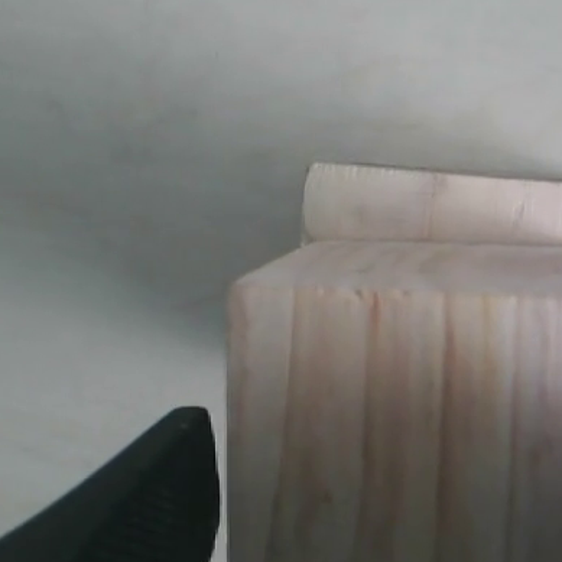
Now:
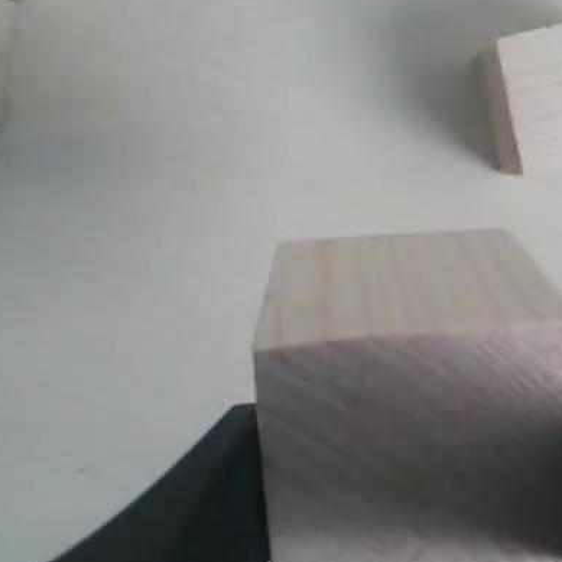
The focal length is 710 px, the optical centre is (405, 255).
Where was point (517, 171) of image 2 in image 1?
out of view
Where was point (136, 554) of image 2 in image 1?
on the gripper
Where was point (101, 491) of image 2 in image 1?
out of view
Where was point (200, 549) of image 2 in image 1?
on the gripper
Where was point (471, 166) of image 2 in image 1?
out of view
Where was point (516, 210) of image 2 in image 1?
out of view
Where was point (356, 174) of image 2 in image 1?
out of view
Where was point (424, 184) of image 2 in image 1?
out of view
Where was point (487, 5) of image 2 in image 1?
out of view
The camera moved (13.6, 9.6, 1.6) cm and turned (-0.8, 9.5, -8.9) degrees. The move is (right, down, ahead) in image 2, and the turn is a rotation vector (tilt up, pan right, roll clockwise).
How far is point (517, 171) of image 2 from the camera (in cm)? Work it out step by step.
Match in image 1: out of view, so can't triangulate
Depth ≈ 20.3 cm
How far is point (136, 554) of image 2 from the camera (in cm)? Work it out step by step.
Match in image 1: it moves with the camera, so can't triangulate
Depth ≈ 7.7 cm
